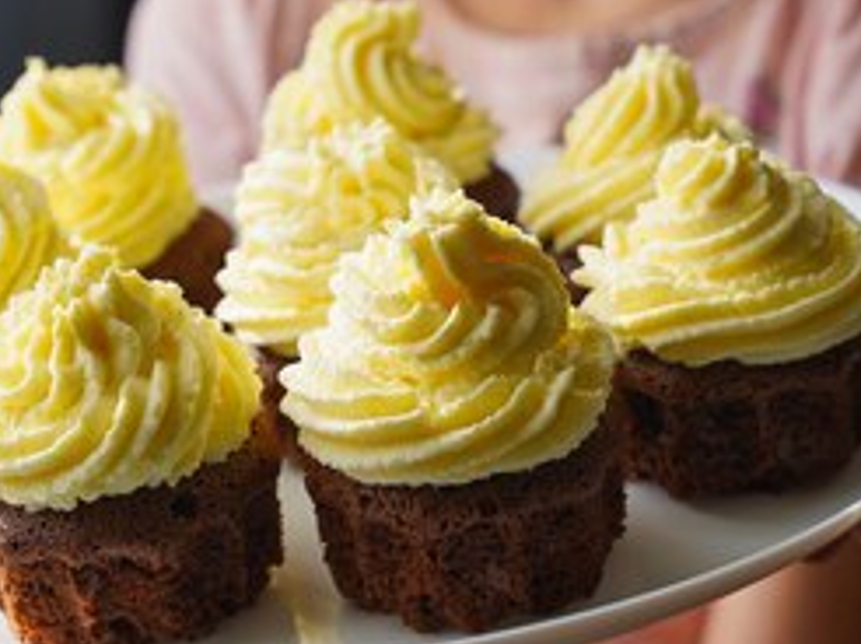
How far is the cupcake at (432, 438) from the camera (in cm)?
38.6
